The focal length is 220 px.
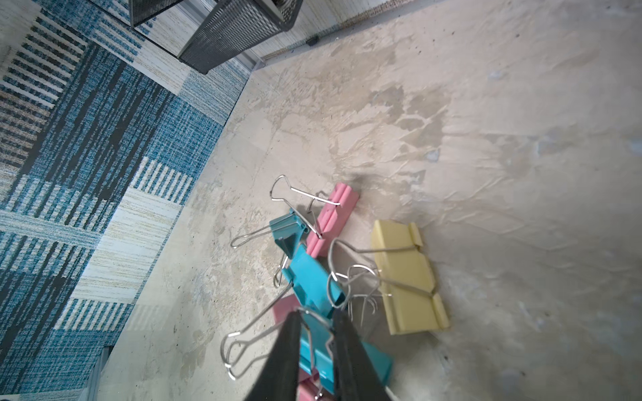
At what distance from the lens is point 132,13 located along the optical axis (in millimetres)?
326

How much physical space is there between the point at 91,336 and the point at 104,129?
447 millimetres

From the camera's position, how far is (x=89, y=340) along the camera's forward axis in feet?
1.72

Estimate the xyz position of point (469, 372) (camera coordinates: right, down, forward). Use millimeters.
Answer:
(66, 70, 97)

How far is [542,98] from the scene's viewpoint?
115 millimetres

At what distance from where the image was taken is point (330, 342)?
0.386 feet

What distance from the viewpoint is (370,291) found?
5.53 inches

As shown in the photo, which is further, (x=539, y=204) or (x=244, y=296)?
(x=244, y=296)

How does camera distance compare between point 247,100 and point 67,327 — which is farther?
point 67,327

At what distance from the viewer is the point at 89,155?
442 millimetres

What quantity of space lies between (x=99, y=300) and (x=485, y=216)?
73.8cm

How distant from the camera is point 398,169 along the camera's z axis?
0.519 feet

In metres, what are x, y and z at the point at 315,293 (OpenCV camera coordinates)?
(-0.001, 0.057, 0.145)

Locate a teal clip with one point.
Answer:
[375, 361]

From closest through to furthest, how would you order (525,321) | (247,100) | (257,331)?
1. (525,321)
2. (257,331)
3. (247,100)

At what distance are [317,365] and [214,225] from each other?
285 millimetres

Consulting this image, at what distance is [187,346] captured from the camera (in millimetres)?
273

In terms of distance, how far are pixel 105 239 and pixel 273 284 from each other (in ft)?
1.67
